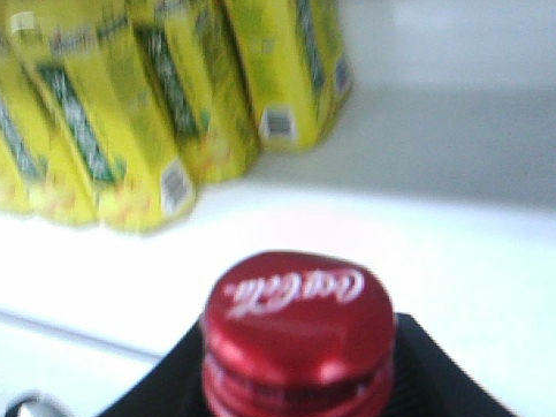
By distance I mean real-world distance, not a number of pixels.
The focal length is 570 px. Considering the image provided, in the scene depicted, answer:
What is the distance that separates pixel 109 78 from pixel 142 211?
0.09m

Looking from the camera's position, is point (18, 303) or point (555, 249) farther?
point (18, 303)

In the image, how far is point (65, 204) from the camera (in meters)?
0.43

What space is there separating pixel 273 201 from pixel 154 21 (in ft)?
0.48

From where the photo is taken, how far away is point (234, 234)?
40.0cm

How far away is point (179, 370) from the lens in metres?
0.09

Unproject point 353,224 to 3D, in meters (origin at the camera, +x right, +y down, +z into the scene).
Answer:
(0.052, 0.011, 0.384)

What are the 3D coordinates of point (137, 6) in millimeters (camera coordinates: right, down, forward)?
(-89, -128, 370)

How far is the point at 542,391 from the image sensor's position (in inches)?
10.01

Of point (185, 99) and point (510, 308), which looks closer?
point (510, 308)

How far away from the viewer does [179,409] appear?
80 mm

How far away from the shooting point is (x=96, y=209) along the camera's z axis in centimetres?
41.5

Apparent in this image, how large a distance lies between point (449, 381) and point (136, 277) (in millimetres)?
319

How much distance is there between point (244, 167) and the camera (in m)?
0.46

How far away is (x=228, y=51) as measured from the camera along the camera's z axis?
1.424ft

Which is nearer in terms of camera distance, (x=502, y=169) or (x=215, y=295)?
(x=215, y=295)

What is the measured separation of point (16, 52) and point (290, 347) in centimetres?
33.7

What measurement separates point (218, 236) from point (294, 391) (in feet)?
1.08

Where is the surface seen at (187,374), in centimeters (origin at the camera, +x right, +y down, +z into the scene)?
(-1.4, 2.6, 9.0)

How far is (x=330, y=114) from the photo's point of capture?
0.49 meters

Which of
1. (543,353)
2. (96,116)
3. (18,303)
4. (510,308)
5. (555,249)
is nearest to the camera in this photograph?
(543,353)

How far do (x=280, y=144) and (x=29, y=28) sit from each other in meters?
0.20

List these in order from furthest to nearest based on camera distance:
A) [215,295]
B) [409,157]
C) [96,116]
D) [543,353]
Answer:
[409,157], [96,116], [543,353], [215,295]
